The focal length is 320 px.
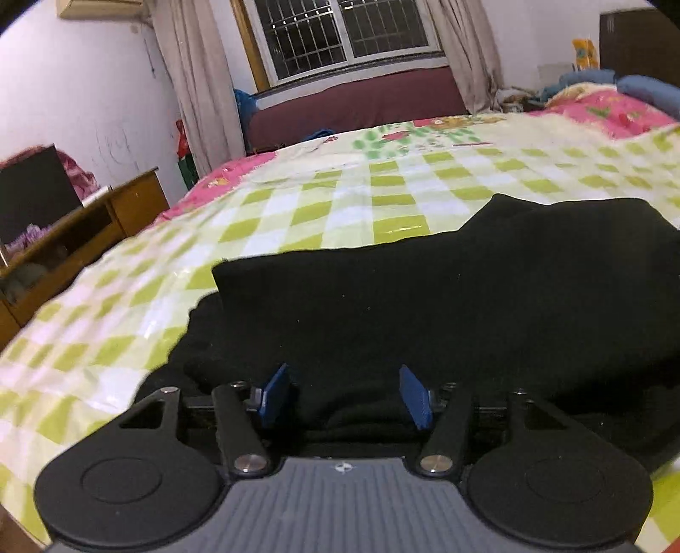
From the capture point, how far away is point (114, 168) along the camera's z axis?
1.531 m

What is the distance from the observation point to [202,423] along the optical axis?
86 millimetres

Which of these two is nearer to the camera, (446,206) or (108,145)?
(446,206)

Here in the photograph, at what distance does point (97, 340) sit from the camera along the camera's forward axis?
1.032 ft

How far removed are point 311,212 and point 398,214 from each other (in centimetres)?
12.6

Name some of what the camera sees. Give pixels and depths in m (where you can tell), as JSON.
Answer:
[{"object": "green-and-white checked bedcover", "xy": [340, 204], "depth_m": 0.417}, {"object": "wooden desk", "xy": [85, 229], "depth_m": 1.011}, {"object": "barred window", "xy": [340, 33]}]

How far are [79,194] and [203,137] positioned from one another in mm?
1146

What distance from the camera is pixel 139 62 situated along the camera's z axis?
1.582 meters

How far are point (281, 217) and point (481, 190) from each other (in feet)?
0.907

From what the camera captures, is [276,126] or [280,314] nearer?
[280,314]

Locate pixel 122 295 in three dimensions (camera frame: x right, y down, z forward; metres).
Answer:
(-0.337, -0.003, 0.403)

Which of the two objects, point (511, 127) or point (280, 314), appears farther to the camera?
point (511, 127)

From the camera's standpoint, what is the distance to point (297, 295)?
19.7cm

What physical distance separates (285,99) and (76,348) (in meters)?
2.362

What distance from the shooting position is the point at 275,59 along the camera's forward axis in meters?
2.043

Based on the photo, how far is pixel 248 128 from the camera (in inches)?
82.72

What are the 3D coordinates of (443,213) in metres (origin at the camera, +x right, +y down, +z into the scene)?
(0.110, -0.091, 0.331)

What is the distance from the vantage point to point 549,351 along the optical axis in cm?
13.2
